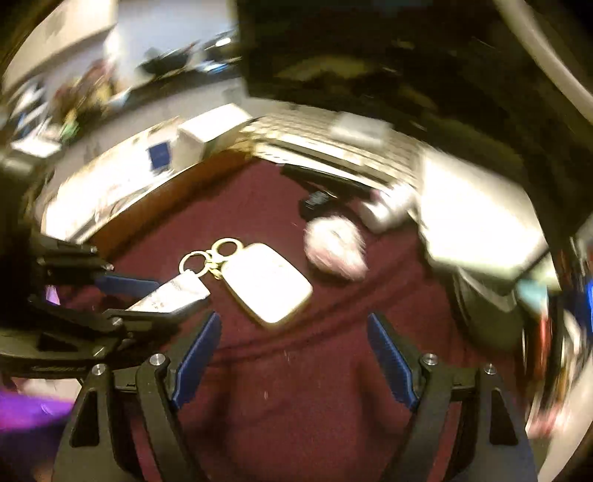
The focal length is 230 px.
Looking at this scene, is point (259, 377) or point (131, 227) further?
point (131, 227)

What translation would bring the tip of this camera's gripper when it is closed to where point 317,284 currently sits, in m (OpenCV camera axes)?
(0.017, -0.009, 0.052)

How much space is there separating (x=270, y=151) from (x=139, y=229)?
0.695 feet

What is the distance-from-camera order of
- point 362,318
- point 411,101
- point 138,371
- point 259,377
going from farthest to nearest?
point 411,101 > point 362,318 > point 259,377 > point 138,371

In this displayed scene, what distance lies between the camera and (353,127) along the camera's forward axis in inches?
11.16

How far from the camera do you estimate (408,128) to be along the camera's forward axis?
0.920 ft

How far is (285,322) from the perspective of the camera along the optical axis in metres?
0.159

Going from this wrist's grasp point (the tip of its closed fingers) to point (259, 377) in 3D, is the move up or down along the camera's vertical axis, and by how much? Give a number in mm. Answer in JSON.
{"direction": "down", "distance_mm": 48}

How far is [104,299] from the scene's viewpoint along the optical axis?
0.518ft

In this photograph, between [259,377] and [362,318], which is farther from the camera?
[362,318]

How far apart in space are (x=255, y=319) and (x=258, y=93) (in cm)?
44.2

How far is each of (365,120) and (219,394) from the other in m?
0.368

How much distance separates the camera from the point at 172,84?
0.778 m

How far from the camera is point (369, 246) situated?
8.17 inches

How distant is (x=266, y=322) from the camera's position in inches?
5.84

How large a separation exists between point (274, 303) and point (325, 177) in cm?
14.8

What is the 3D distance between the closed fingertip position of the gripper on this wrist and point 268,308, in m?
0.029

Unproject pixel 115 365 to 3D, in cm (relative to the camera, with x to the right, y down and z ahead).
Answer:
(-14.1, 9.1, 12.2)

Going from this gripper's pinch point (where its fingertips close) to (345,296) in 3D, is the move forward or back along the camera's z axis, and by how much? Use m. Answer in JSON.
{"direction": "forward", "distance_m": 0.045}

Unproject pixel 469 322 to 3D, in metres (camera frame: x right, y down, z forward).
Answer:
(0.145, 0.060, 0.141)

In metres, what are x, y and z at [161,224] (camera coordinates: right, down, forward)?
(-0.149, -0.030, 0.224)

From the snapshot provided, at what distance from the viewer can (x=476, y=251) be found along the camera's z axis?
162 millimetres

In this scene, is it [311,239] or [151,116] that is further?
[151,116]

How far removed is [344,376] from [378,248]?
0.122 m

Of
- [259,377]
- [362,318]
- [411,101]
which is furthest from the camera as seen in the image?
[411,101]

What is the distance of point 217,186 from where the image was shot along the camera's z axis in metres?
0.267

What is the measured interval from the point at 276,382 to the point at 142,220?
20.9 cm
